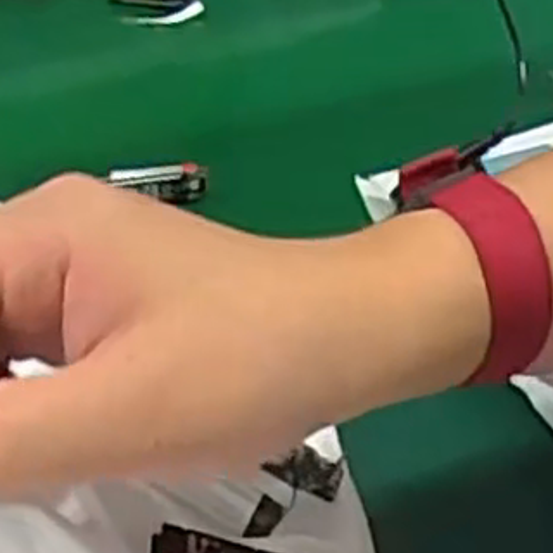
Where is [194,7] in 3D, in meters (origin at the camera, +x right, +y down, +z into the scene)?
(-0.060, -0.196, 0.835)

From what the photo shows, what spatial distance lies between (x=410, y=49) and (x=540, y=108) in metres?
0.24

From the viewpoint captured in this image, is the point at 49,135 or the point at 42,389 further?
the point at 49,135

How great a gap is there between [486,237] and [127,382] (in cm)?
10.5

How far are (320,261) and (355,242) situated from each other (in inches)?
0.68

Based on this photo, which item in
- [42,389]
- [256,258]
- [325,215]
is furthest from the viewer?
[325,215]

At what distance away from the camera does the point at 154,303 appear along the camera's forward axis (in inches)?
10.86

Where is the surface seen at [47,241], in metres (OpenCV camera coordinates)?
(-0.055, -0.008, 0.275)

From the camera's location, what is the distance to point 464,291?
0.993 feet

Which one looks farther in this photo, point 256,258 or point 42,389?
point 256,258

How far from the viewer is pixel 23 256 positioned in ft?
0.90

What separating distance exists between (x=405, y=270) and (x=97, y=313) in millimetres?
81

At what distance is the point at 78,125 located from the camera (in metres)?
0.94

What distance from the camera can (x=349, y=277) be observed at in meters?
0.30

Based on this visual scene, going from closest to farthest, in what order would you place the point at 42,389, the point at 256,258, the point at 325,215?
the point at 42,389 → the point at 256,258 → the point at 325,215

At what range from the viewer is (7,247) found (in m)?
0.27

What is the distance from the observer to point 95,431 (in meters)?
0.26

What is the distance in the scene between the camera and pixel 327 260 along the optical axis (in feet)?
0.99

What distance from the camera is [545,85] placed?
721 mm

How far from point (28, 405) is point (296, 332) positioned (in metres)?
0.07

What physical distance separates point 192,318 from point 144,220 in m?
0.03

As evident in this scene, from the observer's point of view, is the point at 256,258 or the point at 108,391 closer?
the point at 108,391

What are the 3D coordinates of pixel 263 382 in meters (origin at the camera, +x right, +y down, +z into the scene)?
(-0.003, 0.025, 0.277)
